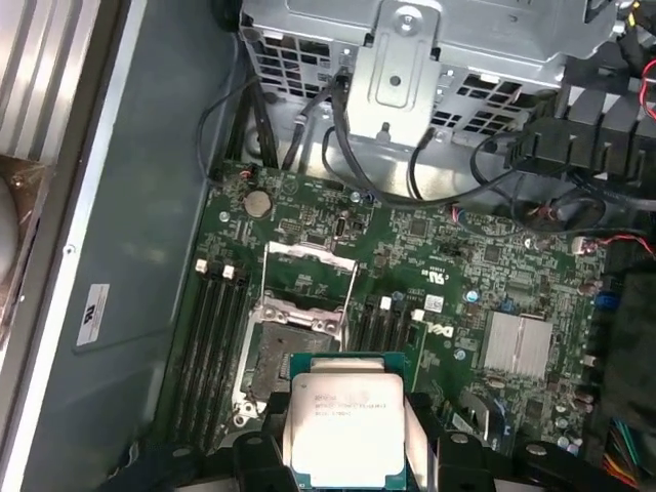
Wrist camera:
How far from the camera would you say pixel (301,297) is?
Approx. 30.6 centimeters.

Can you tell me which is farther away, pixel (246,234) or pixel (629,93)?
Pixel (246,234).

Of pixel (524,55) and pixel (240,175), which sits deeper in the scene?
Pixel (240,175).

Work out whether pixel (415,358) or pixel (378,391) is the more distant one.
Pixel (415,358).

